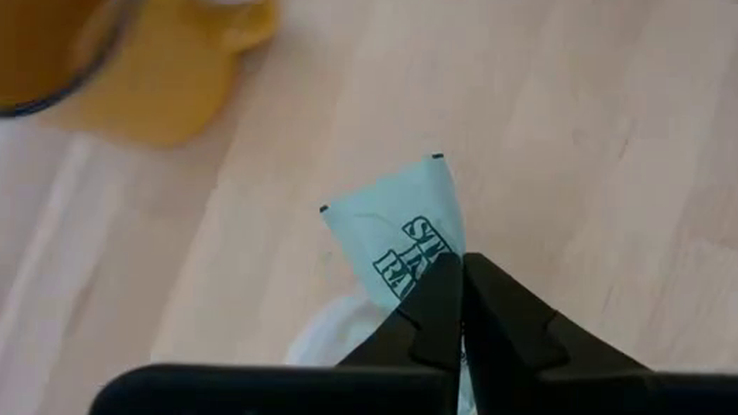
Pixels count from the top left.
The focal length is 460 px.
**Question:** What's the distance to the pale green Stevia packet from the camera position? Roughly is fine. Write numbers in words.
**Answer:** Eleven centimetres

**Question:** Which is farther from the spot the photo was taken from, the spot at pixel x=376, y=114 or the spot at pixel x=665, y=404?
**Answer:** The spot at pixel x=376, y=114

